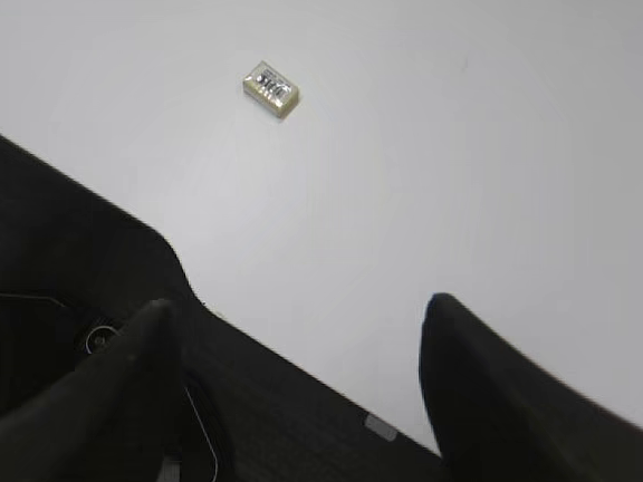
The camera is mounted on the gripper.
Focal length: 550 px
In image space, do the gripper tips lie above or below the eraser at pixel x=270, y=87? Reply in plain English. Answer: In the photo, the gripper tips are below the eraser at pixel x=270, y=87.
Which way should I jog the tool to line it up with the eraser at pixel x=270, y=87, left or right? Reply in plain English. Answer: Relative to the gripper, the eraser at pixel x=270, y=87 is on the left.
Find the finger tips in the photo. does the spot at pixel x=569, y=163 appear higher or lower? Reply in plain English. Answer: The spot at pixel x=569, y=163 is higher in the photo.
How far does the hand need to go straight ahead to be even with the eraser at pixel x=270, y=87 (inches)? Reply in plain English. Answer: The gripper's remaining advance to be level with the eraser at pixel x=270, y=87 is 10.1 in.
